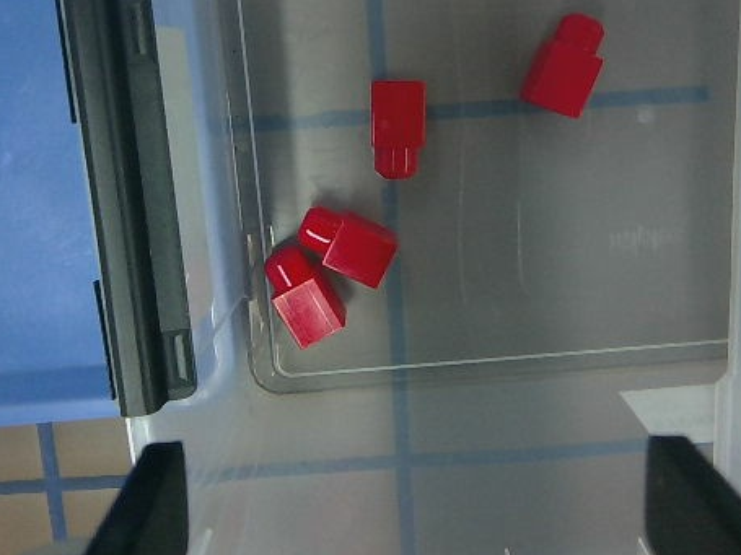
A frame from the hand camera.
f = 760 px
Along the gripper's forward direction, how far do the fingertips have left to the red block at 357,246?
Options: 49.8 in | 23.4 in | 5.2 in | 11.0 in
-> 11.0 in
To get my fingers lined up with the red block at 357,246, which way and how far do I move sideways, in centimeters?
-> 1.2 cm left
